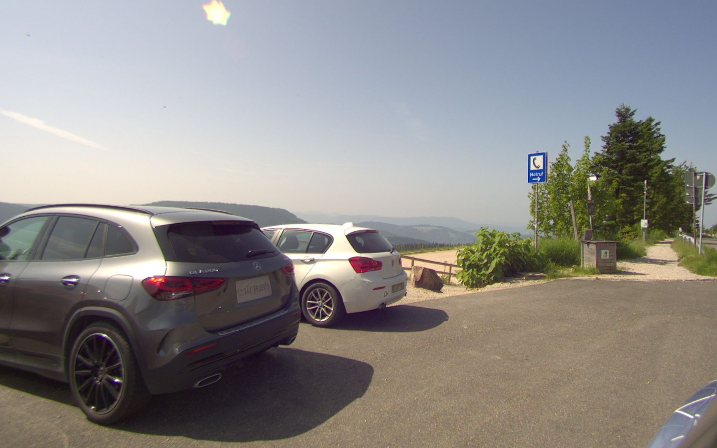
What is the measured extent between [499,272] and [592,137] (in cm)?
895

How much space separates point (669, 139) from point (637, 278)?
50.1m

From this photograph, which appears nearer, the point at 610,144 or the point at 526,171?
the point at 526,171

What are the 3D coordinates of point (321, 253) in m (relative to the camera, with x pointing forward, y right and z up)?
(5.78, -0.52, -0.40)

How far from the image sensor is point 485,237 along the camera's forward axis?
38.3 ft

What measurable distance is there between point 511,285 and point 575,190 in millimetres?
8622

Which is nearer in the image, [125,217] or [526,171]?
[125,217]

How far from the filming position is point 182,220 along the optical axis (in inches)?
132

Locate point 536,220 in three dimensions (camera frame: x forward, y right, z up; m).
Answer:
(16.81, 7.49, 0.13)

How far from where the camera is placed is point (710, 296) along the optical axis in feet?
25.5

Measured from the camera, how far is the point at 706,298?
299 inches

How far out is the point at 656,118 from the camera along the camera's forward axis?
51.0m

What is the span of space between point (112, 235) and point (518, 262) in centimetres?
1093

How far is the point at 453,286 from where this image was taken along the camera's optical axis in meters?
18.1

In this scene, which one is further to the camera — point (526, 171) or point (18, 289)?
point (526, 171)

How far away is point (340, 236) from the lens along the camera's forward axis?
5803 millimetres

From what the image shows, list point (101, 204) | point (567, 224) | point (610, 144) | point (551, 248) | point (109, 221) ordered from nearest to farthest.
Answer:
point (109, 221) < point (101, 204) < point (551, 248) < point (567, 224) < point (610, 144)

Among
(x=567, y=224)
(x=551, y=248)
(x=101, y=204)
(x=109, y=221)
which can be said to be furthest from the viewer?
(x=567, y=224)

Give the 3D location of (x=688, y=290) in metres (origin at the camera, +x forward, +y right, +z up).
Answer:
(8.40, 6.97, -1.35)

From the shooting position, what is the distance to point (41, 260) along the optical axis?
3.50m

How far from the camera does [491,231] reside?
489 inches

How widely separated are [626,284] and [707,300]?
69.7 inches

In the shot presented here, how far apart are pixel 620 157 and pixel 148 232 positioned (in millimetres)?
40434
